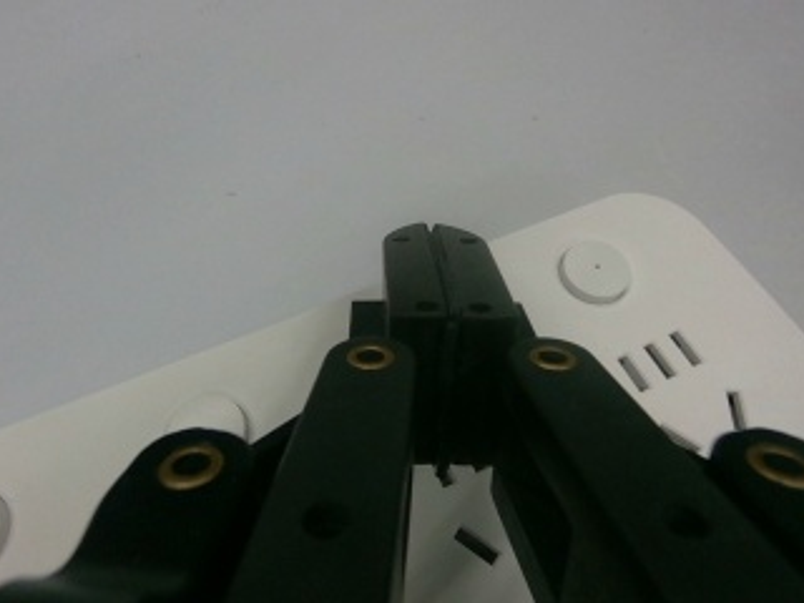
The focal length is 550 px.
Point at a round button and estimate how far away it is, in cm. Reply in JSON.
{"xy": [594, 272], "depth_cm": 11.6}
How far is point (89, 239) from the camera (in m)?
0.158
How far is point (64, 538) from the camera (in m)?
0.092
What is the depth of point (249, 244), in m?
0.158
